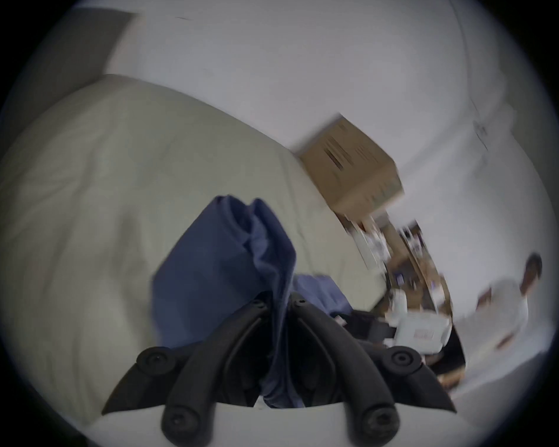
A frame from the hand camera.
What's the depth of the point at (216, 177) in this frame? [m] The range from the camera to the point at (216, 177) is 0.447 m.
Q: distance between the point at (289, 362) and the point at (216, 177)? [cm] In the real scene, the point at (289, 362) and the point at (216, 177) are separated by 46.6 cm, point to point.
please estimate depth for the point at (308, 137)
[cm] The distance between the lens and the point at (308, 137) is 118.1 cm.
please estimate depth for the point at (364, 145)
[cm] From the viewpoint of this photo, the point at (364, 145) is 88.5 cm away.
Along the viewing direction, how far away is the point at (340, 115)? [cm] Relative to the camera, the point at (340, 115) sits at a depth of 105.8 cm.
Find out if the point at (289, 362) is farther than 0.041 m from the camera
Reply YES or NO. YES
